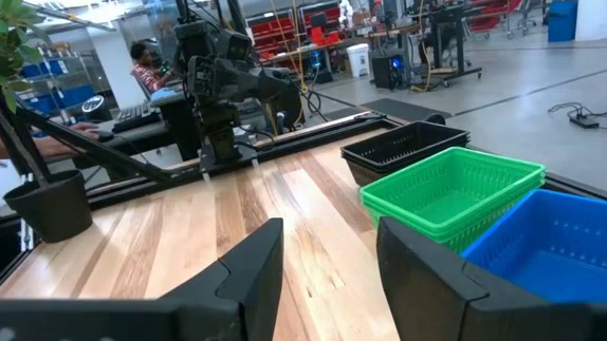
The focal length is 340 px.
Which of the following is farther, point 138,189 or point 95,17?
point 95,17

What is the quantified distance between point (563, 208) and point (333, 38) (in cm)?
398.5

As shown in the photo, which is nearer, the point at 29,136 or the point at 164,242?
the point at 164,242

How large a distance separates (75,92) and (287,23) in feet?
7.836

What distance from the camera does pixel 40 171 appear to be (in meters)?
0.609

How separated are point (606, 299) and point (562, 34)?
17.070 ft

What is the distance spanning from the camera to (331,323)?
28.7cm

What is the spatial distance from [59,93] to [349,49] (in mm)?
3158

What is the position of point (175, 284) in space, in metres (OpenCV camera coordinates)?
(-0.145, 0.128, 0.380)

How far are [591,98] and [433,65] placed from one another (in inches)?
65.65

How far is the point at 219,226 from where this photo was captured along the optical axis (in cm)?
47.4

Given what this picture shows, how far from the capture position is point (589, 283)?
27.1 cm

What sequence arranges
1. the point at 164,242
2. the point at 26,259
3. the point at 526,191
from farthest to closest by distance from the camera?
the point at 26,259 → the point at 164,242 → the point at 526,191

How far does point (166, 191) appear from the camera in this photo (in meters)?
0.648

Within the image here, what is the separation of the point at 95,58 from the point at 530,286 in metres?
4.252

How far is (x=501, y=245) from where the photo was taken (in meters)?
0.277

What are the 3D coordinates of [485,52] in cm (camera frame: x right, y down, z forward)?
(247.9, -161.1, 467.1)

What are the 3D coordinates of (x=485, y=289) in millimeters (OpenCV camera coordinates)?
(33, 22, 63)

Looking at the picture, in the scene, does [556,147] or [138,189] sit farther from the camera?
[556,147]

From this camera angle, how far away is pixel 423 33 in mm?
3922

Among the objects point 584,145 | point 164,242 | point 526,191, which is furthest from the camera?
point 584,145

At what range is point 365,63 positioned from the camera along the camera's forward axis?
13.667 feet

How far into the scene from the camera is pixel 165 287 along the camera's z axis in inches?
14.90
